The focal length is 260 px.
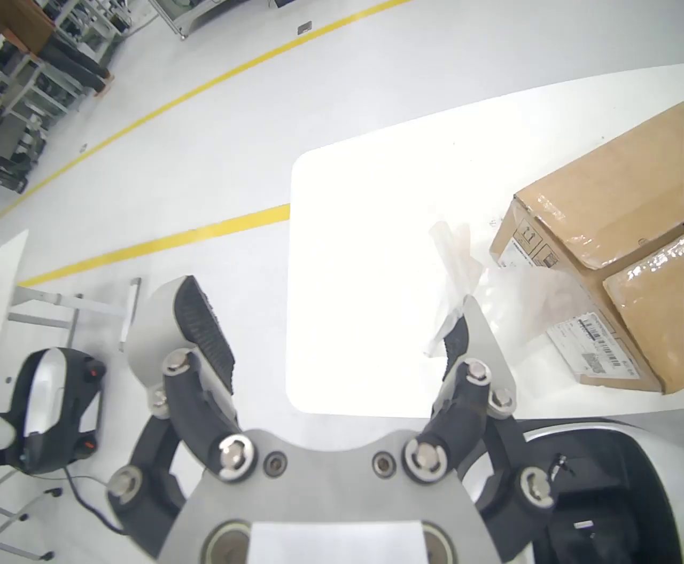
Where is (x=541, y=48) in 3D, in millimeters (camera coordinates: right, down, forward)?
(1063, -1202, 1152)

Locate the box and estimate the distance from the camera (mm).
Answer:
(603, 212), 241 mm

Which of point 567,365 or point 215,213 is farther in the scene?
point 215,213

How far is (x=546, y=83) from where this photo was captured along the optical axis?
1106 millimetres

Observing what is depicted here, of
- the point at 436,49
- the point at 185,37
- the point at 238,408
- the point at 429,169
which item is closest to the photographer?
the point at 429,169

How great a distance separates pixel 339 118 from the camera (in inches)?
57.19

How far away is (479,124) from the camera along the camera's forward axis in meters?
0.489

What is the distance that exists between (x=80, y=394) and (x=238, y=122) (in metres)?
1.977

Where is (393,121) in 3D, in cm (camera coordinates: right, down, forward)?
(32.3, -86.4, 132.7)

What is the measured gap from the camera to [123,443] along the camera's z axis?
4.374 feet

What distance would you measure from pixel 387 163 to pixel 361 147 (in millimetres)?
81

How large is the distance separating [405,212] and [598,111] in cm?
39.6

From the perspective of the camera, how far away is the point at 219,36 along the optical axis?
7.366 feet

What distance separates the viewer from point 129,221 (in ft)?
6.167

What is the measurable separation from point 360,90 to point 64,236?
2842 mm

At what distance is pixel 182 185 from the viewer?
1773mm

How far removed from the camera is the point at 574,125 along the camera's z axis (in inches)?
16.75

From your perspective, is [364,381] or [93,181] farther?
[93,181]
